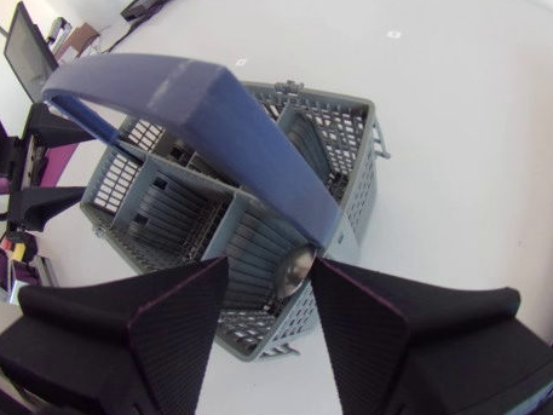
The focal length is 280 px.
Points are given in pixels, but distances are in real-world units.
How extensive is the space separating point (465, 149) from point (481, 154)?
0.02m

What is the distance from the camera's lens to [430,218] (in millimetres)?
212

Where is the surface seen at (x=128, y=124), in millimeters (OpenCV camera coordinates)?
(-147, -81, 237)

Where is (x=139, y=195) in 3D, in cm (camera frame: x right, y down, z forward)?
(-12.4, -1.0, 22.8)

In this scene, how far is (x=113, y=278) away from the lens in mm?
329

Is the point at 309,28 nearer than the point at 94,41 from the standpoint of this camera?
Yes

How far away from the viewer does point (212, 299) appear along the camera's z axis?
10.6 centimetres

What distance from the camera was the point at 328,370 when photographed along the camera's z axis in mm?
200

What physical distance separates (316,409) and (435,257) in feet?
0.54

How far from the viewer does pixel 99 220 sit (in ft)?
0.67

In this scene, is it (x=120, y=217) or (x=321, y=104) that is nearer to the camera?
(x=321, y=104)

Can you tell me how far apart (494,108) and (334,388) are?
0.32 m

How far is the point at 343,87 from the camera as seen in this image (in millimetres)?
295

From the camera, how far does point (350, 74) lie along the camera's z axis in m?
0.30

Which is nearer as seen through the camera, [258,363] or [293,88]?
[293,88]

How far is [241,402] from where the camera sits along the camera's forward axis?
0.21 meters

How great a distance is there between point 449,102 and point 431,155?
0.07 meters
